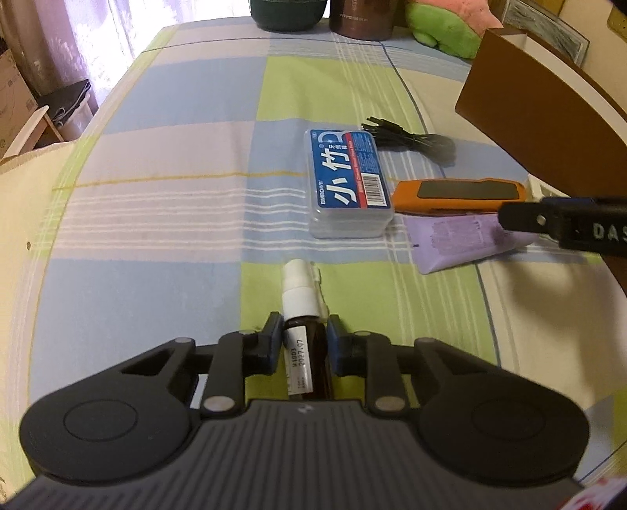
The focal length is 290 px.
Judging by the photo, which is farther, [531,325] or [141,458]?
[531,325]

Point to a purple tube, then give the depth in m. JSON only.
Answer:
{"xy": [463, 243], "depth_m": 0.192}

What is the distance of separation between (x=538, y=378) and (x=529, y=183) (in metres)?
0.177

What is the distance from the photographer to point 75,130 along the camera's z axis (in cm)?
111.9

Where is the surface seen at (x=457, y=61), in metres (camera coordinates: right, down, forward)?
(0.258, -0.319, 0.371)

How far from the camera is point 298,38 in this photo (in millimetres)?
355

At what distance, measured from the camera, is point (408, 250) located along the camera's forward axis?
20.0 cm

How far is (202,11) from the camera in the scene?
0.949 m

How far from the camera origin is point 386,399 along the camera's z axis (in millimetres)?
62

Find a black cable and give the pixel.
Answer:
(412, 137)

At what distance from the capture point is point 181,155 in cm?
22.9

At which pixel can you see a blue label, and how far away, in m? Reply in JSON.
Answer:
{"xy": [347, 184], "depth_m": 0.185}

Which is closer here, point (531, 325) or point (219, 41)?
point (531, 325)

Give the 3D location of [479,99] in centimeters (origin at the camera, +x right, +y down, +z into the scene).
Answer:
(19.4, -16.6, 25.2)

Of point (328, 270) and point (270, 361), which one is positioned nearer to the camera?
point (270, 361)

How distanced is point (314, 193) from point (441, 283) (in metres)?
0.109

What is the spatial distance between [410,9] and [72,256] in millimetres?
560

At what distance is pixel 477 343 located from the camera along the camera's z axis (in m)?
0.169

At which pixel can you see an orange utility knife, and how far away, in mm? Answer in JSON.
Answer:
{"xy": [459, 194], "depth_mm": 207}

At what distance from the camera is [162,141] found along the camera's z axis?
238 mm

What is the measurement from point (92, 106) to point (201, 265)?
1.779 m

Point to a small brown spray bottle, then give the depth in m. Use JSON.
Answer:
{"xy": [304, 353], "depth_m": 0.128}
